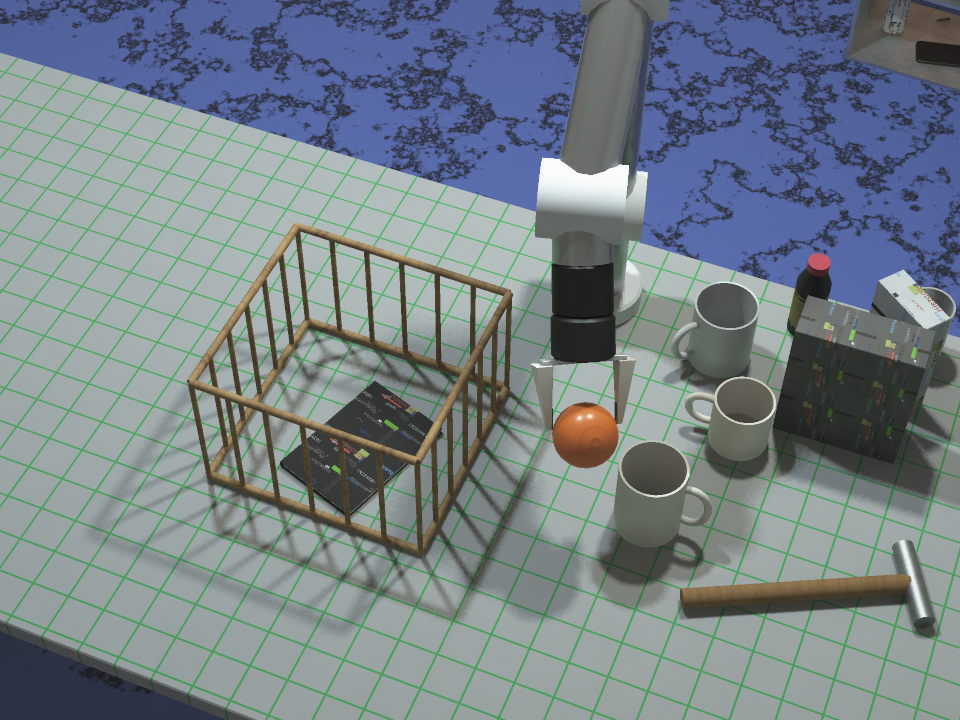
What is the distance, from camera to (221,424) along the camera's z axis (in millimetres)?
2154

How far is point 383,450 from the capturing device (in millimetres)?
1956

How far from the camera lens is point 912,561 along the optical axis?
2.070 metres

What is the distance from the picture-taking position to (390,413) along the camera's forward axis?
2.231m

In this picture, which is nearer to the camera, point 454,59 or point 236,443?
point 236,443

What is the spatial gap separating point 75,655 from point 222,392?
36.5 centimetres

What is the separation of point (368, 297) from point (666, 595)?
557mm

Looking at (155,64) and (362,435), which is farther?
(155,64)

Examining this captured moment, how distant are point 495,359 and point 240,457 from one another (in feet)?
1.132

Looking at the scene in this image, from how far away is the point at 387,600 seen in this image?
2.060 m

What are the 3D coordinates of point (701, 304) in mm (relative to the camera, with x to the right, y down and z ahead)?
(300, -75, 2276)

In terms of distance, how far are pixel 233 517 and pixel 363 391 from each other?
0.827 feet

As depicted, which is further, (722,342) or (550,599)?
(722,342)

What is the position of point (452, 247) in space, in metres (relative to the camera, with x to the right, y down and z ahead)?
(-0.040, -0.163, 2.437)

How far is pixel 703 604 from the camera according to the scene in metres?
2.040

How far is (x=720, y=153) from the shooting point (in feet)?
12.286

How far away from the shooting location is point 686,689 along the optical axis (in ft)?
6.514
